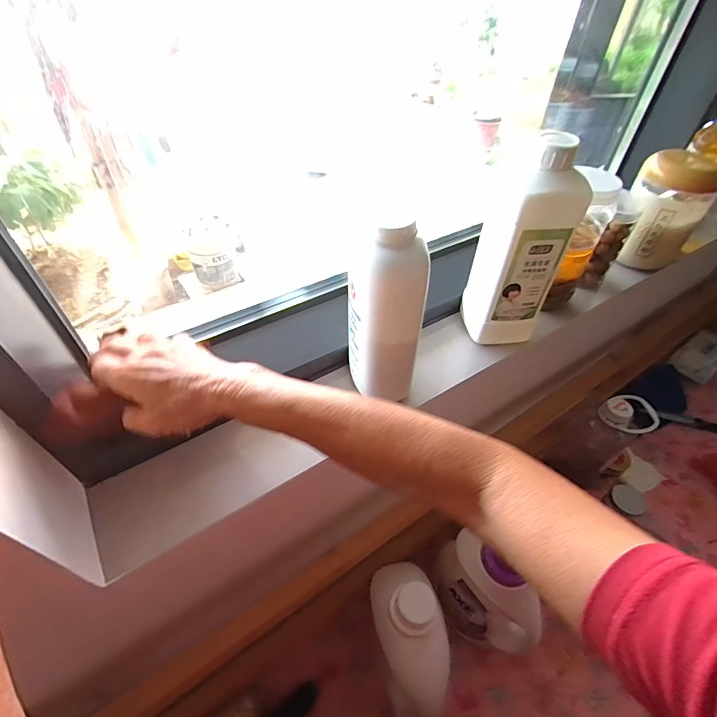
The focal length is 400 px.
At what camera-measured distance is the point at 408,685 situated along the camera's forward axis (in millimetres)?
496

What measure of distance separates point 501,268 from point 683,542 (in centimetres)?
80.6

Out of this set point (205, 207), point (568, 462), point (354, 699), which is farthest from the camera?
point (205, 207)

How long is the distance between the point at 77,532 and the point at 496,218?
1.594 feet

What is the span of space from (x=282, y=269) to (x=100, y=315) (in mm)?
1172

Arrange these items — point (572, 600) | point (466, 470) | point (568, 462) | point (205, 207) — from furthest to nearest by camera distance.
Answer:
point (205, 207) > point (568, 462) > point (466, 470) > point (572, 600)

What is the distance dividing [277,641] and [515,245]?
25.44 inches

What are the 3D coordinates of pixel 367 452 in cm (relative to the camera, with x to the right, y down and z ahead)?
(0.6, 6.4, 27.4)

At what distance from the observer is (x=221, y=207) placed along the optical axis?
2.370 m

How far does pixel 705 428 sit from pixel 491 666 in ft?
2.555

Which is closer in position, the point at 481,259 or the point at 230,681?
the point at 481,259

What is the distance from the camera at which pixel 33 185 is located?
1.985 meters

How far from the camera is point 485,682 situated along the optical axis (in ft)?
2.072

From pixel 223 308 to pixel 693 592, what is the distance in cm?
252.7

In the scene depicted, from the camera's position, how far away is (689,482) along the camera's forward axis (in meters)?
0.910

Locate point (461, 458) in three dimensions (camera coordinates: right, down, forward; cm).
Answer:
(6.5, 6.3, 25.5)

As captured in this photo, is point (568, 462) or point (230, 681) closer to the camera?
point (230, 681)

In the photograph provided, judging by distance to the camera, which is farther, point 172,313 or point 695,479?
point 172,313

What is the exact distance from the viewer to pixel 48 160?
6.727ft

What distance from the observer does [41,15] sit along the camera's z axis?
1.736 metres

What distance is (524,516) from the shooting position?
22.3cm

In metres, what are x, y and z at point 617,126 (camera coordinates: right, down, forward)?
(0.441, -0.394, 0.684)

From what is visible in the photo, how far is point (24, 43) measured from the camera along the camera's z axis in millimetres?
1760
